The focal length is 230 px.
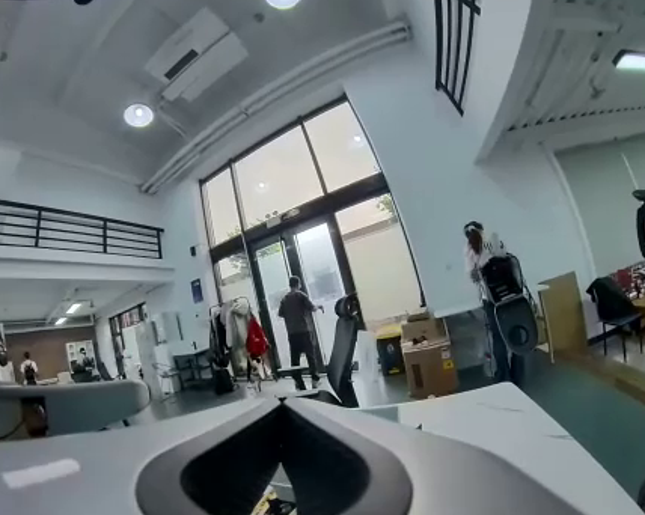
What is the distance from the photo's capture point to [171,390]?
3102 mm

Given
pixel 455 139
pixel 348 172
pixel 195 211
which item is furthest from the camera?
pixel 195 211

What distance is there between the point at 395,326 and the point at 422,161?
2.148 meters

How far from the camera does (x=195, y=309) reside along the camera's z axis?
12.413 ft

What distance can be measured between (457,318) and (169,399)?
4265mm

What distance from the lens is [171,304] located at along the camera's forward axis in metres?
4.025

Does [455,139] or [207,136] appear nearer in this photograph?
[455,139]

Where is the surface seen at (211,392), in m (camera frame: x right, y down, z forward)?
(-1.757, 2.199, 3.013)

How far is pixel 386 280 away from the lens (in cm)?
314.6

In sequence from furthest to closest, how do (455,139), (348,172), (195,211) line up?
(195,211)
(348,172)
(455,139)

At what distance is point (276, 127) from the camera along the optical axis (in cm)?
398.0

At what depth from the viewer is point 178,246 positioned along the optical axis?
13.538ft

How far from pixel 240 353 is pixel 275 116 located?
165.49 inches

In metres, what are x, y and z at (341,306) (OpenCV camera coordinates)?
(0.134, 0.334, 1.551)

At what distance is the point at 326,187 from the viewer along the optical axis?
11.721 feet

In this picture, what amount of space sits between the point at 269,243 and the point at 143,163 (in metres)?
3.787

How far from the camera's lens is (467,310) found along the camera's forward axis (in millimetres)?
2077

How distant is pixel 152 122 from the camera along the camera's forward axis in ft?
11.953

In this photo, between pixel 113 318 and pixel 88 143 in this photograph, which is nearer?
pixel 88 143

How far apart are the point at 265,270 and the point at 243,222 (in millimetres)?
1051

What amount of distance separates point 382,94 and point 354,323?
342.7 cm

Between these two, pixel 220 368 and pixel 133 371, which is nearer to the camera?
pixel 220 368

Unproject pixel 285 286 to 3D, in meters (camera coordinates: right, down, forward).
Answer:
(-0.596, 0.477, 3.652)
